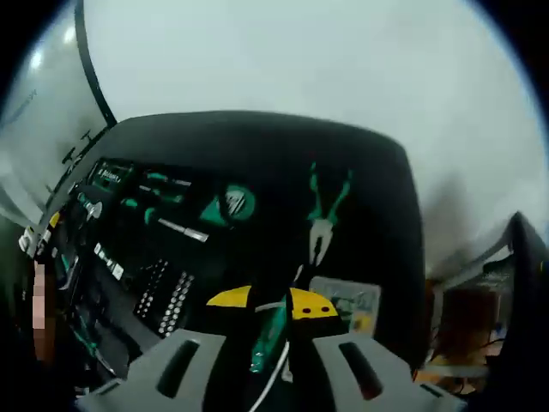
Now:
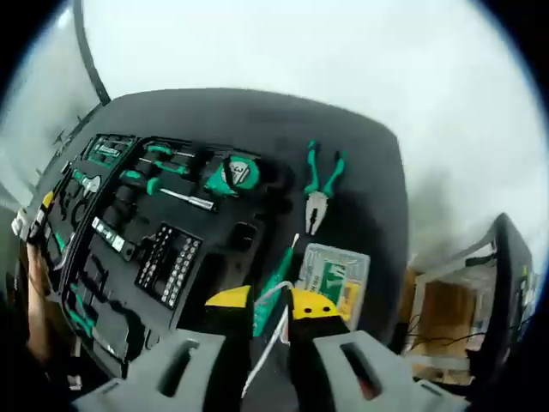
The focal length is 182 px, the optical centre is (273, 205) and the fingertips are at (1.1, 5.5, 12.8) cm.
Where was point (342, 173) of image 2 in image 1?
[347, 195]
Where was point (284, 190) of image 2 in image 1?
[284, 220]
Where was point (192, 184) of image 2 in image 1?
[188, 214]
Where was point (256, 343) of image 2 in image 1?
[258, 378]
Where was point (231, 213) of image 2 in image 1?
[226, 246]
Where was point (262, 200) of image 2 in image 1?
[260, 232]
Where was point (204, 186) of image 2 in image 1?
[200, 217]
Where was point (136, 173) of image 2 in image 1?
[135, 202]
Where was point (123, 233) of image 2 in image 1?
[123, 262]
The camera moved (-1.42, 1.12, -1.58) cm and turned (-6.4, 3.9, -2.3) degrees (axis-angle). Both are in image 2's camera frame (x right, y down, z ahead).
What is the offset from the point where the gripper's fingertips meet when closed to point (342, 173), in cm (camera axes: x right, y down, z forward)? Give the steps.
In image 1: (347, 195)
Lens distortion: small
Without the rotation = (347, 195) rotated by (6.4, -3.9, 2.3) degrees = (334, 178)
Disparity in x = 334 - 342 = -8 px, too small to triangulate
Estimated depth ≈ 24.2 cm
Right of the camera ≈ 9.8 cm
Down from the camera ≈ -4.5 cm
Offset = (right, down, depth) - fingertips = (9.8, -4.5, 24.2) - (1.1, 5.5, 12.8) = (8.7, -10.0, 11.4) cm
Between the fingers? no
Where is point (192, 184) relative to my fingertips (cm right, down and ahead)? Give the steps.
In image 1: (188, 214)
Lens distortion: small
Without the rotation = (188, 214) rotated by (6.4, -3.9, 2.3) degrees = (172, 190)
Disparity in x = 172 - 192 = -20 px
Pixels from centre = 172 - 273 = -101 px
Depth = (focal length * move right - pixels from centre * move ahead) / disparity = (182 * (-1.42) - (-101) * (-1.58)) / (-20) = (-258.44 - 159.58) / (-20) = -418.02 / (-20) = 20.9 cm
Right of the camera ≈ -10.0 cm
Down from the camera ≈ -2.6 cm
Offset = (right, down, depth) - fingertips = (-10.0, -2.6, 20.9) - (1.1, 5.5, 12.8) = (-11.1, -8.1, 8.1) cm
Between the fingers? no
